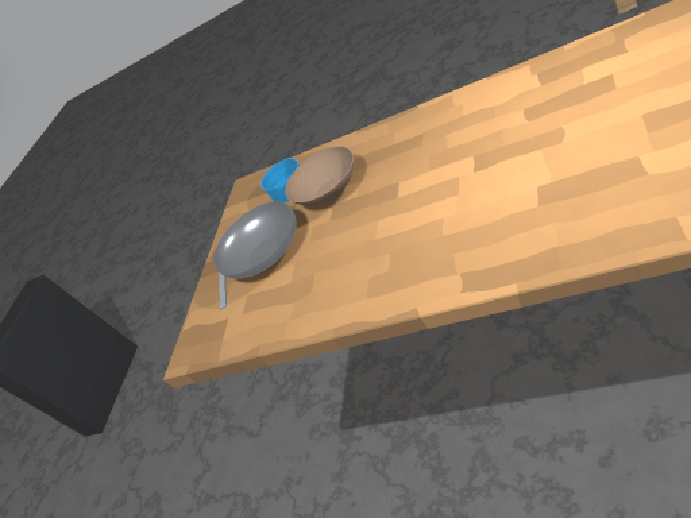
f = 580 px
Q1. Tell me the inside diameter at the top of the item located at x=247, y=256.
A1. about 16.7 cm

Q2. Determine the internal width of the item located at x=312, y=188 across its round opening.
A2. about 13.8 cm

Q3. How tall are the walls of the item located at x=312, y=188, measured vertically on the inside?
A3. about 4.2 cm

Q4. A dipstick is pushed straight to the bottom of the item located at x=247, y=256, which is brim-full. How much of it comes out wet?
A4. about 4.2 cm

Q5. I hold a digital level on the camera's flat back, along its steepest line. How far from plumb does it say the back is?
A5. about 37 deg

